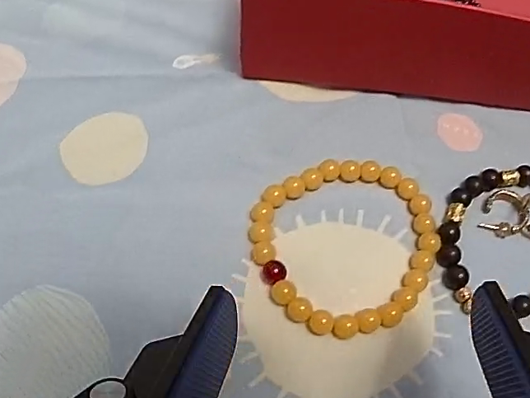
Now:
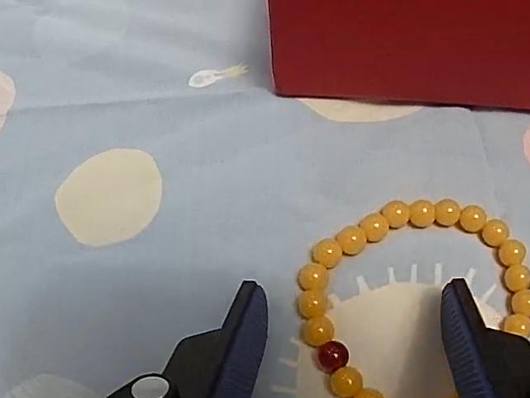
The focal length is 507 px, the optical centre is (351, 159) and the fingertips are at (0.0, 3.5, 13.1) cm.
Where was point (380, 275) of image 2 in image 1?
[315, 215]
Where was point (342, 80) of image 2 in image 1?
[296, 68]
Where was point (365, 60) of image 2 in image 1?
[313, 52]
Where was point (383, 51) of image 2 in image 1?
[327, 45]
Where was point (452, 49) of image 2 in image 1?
[381, 45]
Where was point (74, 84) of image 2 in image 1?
[76, 61]
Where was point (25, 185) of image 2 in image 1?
[32, 139]
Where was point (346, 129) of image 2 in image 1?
[295, 107]
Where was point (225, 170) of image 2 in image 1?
[198, 133]
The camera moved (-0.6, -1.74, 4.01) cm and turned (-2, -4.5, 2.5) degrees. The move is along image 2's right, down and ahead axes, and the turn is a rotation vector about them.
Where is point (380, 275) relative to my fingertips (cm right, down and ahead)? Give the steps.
Match in image 1: (315, 215)
Lens distortion: small
Corrected for the turn = (315, 215) rotated by (2, 4.5, -2.5) degrees = (357, 198)
Parallax in y = 198 - 275 = -77 px
Pixels from centre = 198 - 159 = 39 px
Depth = (focal length × move down - pixels from centre × move ahead) / parallax = (507 × (-1.74) - 39 × 4.01) / (-77) = (-882.18 - 156.39) / (-77) = -1038.57 / (-77) = 13.5 cm
Right of the camera = (x - centre x) × depth / focal length = (380 - 351) × 13.5 / 507 = 0.8 cm
Down from the camera = (y - centre y) × depth / focal length = (275 - 159) × 13.5 / 507 = 3.1 cm
From the fingertips = (right, down, depth) - fingertips = (0.8, 3.1, 13.5) - (0.0, 3.5, 13.1) = (0.8, -0.4, 0.4) cm
If I closed now, would that point be between the fingertips? maybe
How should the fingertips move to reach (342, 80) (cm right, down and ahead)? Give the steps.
Match in image 1: (296, 68)
Lens distortion: small
Corrected for the turn = (296, 68) rotated by (2, 4.5, -2.5) degrees = (331, 52)
Parallax in y = 52 - 80 = -28 px
Pixels from centre = 52 - 159 = -107 px
Depth = (focal length × move down - pixels from centre × move ahead) / parallax = (507 × (-1.74) - (-107) × 4.01) / (-28) = (-882.18 - (-429.07)) / (-28) = -453.11 / (-28) = 16.2 cm
Right of the camera = (x - centre x) × depth / focal length = (342 - 351) × 16.2 / 507 = -0.3 cm
Down from the camera = (y - centre y) × depth / focal length = (80 - 159) × 16.2 / 507 = -2.5 cm
From the fingertips = (right, down, depth) - fingertips = (-0.3, -2.5, 16.2) - (0.0, 3.5, 13.1) = (-0.3, -6.0, 3.1) cm
If I closed now, would that point be between the fingertips? no
